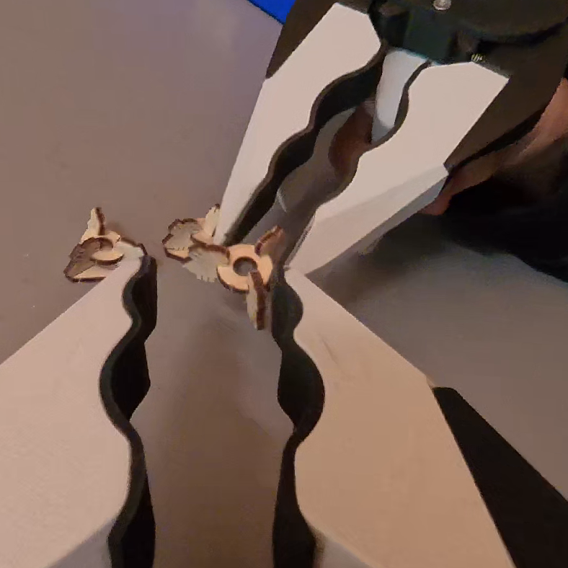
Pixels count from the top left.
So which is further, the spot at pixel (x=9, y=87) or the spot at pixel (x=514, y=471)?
That would be the spot at pixel (x=9, y=87).
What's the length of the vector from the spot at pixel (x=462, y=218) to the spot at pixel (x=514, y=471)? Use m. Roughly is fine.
0.28 metres
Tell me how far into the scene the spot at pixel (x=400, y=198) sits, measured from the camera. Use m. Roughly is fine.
Approximately 0.18 metres.
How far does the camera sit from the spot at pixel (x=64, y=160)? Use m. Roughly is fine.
That's 0.26 metres.
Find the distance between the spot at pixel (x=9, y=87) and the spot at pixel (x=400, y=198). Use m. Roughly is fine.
About 0.21 metres apart.
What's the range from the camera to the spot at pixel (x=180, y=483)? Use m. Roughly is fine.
Maybe 0.18 metres.
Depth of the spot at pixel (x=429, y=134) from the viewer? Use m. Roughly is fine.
Depth: 0.19 metres.
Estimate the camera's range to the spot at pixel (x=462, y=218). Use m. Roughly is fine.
Looks like 0.35 metres.
